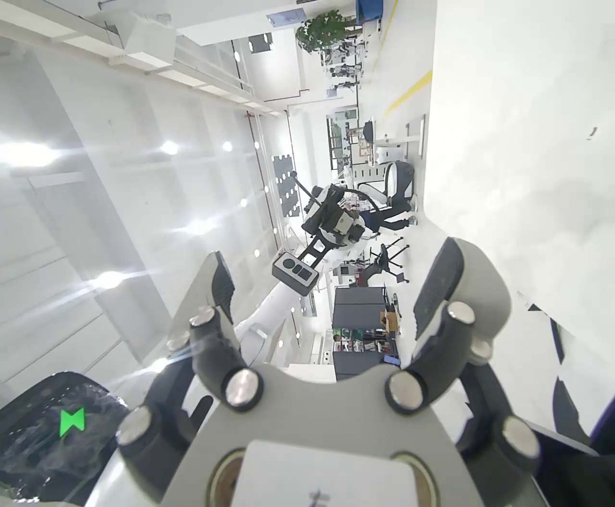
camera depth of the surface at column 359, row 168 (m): 3.48
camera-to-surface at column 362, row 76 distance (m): 6.03
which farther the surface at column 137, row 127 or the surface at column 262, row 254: surface at column 262, row 254
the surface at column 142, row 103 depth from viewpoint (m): 4.07
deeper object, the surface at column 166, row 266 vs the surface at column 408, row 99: surface at column 166, row 266
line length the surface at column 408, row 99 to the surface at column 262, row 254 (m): 5.93
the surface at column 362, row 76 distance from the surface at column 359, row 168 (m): 4.31
